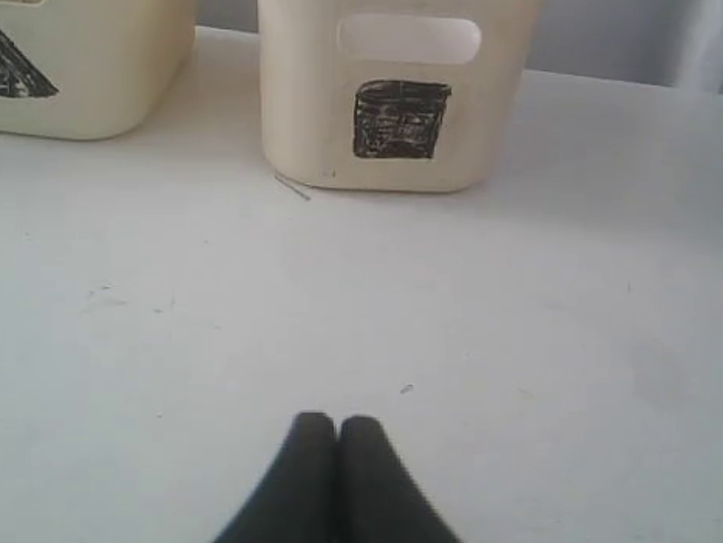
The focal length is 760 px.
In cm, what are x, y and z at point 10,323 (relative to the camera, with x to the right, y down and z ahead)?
(-17.7, 2.6, 38.1)

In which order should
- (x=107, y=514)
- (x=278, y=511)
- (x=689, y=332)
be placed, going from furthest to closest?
(x=689, y=332)
(x=107, y=514)
(x=278, y=511)

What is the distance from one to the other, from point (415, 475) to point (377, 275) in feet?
0.459

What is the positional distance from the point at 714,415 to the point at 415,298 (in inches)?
6.08

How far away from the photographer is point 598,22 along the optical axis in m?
0.729

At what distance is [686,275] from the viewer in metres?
0.457

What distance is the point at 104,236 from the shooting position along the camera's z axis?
0.447 m

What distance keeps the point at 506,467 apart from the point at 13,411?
0.217 meters

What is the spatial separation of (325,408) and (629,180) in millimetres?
308

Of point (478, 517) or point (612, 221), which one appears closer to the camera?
point (478, 517)

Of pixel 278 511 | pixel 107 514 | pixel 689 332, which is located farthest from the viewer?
pixel 689 332

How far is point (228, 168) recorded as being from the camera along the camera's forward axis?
1.713 feet

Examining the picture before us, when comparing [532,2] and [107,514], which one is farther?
[532,2]

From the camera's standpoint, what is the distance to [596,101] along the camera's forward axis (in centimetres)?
65.1

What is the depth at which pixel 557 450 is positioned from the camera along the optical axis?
1.120ft

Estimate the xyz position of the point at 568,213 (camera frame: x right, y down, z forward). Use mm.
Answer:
(135, -38, 504)

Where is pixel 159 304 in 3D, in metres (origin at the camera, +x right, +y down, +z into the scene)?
(-0.107, 0.018, 0.400)

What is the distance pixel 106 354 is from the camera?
368 millimetres

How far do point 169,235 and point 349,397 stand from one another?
0.166 m

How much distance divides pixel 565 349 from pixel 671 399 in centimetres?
5.3

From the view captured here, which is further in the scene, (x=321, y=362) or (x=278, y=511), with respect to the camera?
(x=321, y=362)

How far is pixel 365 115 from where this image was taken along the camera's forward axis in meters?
0.458

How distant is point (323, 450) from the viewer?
0.101m
